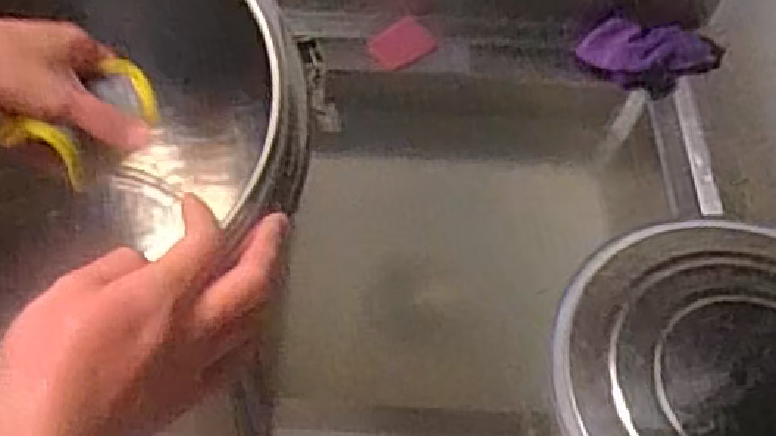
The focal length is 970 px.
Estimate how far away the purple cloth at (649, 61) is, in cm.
113.7
